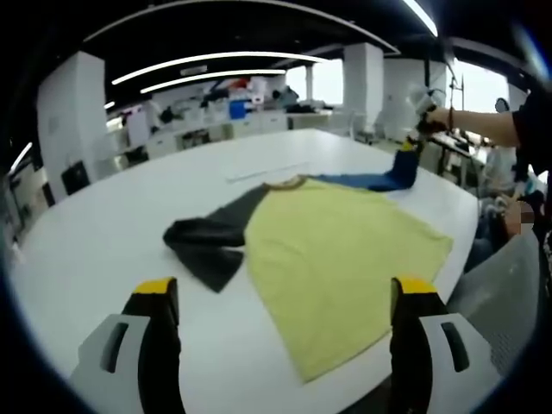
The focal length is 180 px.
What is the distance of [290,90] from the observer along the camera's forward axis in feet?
13.741

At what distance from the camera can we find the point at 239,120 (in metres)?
2.143

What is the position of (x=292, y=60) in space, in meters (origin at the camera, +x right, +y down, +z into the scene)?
(0.343, -5.016, 5.075)

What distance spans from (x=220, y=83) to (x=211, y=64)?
2.644 feet

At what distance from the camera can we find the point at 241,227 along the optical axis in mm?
334

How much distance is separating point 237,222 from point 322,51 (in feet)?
19.929

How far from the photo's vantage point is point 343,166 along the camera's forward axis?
0.603 m

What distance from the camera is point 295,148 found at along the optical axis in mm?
798

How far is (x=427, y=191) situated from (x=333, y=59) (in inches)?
229.74

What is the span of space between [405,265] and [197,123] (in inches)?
95.27

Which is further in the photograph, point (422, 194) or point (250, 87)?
point (250, 87)

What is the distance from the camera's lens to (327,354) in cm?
14.4

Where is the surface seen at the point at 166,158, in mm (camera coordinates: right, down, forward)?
(-625, -239, 825)

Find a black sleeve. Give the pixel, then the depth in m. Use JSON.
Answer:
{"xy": [207, 246], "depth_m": 0.283}

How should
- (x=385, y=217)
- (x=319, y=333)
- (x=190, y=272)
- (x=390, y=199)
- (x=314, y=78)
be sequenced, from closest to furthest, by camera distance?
1. (x=319, y=333)
2. (x=190, y=272)
3. (x=385, y=217)
4. (x=390, y=199)
5. (x=314, y=78)

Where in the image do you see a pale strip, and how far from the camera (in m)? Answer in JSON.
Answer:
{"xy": [267, 172], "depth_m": 0.568}

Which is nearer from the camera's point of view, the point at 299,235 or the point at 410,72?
the point at 299,235

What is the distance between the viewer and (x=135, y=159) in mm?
2856

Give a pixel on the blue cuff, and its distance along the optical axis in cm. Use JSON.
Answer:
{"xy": [405, 162], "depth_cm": 44.1}

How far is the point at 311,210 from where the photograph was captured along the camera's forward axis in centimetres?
37.6

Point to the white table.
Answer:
(103, 216)

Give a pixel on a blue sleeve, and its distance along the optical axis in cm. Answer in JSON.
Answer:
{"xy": [366, 181], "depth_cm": 48.2}
